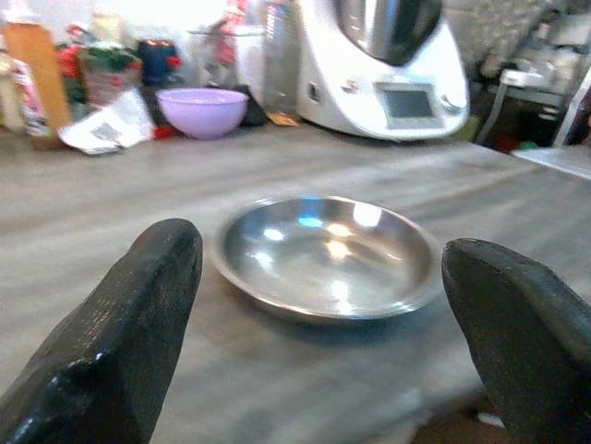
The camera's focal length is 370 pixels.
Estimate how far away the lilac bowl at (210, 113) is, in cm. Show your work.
True span: about 13.0 cm
Opposite edges: (162, 113), (245, 113)
Span in the image = 245 - 162 = 83 px
Distance from the camera = focal length * true span / span in the image = 370 * 13.0 / 83 = 58.0 cm
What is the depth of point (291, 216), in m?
0.32
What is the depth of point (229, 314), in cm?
24.0
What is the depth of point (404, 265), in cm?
28.0
